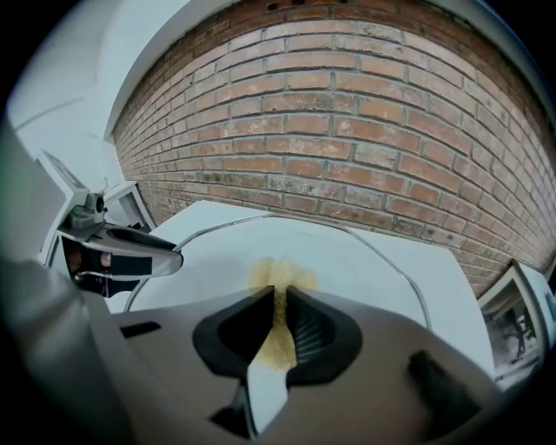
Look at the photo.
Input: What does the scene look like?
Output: A wide-angle wrist view shows black gripper fingers in front of a pale yellow item on a white surface. Behind it is a curved-looking wall, with another gripper-like device at the left and a framed picture at the lower right.
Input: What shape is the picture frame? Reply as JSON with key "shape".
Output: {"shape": "rectangular"}
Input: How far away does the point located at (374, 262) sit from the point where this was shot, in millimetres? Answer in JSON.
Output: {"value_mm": 205}
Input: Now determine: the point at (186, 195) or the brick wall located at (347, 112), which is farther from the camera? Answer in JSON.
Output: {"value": "point at (186, 195)"}
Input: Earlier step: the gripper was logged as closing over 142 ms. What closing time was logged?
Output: The logged closing time was 142 ms.
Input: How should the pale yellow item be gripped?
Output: Gently, with light pressure.
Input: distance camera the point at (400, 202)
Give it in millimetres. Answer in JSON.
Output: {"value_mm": 298}
